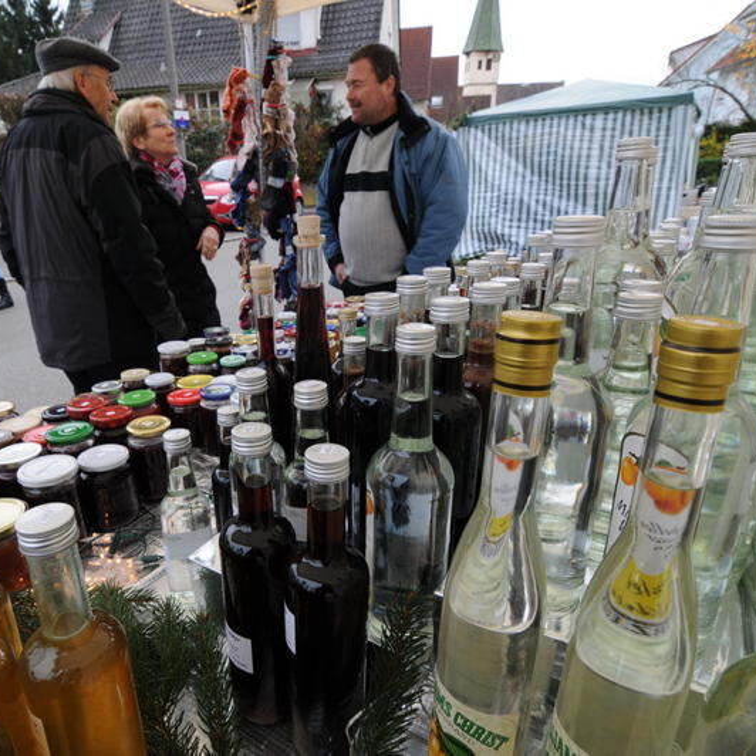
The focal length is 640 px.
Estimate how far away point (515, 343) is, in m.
0.389
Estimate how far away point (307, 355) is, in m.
0.814
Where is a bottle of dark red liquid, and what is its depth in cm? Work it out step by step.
Position in the image: (256, 579)
Opposite edges: (250, 422), (262, 724)
Size in pixels = √((262 − 250)² + (724 − 422)²) = 302 px
Physical size ≈ 26.3 cm
Distance = focal length × physical size ÷ size in pixels = 640 × 26.3 ÷ 302 = 55.7 cm
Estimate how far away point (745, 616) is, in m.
0.511
